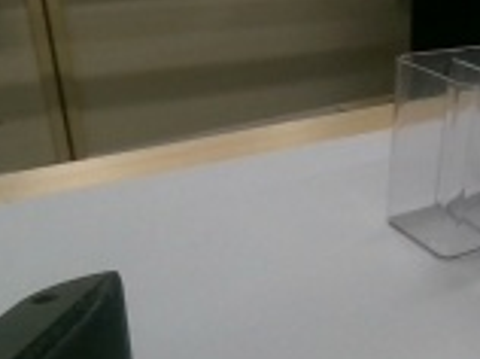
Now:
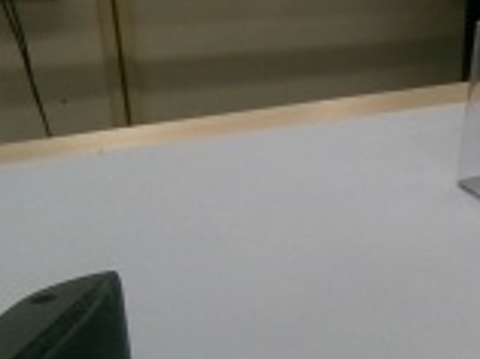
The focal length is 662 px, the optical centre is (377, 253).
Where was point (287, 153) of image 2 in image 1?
[210, 192]
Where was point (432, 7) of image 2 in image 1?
[379, 15]
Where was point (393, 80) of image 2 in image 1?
[343, 89]
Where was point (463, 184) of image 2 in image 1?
[393, 222]
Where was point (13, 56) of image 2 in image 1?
out of view
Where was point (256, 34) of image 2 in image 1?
[200, 47]
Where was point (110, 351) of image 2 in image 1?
on the gripper
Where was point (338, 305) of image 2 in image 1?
out of view
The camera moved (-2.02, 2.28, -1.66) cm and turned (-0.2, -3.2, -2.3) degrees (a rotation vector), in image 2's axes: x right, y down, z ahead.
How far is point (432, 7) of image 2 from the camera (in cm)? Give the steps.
Same point in image 1: (379, 15)
Lens distortion: small
With the camera's turn undone = (379, 15) rotated by (0.2, 3.2, 2.3) degrees = (426, 13)
Shift in x = 426 - 432 = -6 px, too small to triangulate
Depth ~ 185.1 cm
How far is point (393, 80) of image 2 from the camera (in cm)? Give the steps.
Same point in image 1: (343, 89)
Lens distortion: small
With the camera's turn undone = (343, 89) rotated by (0.2, 3.2, 2.3) degrees = (387, 86)
Shift in x = 387 - 393 = -6 px, too small to triangulate
Depth ~ 188.8 cm
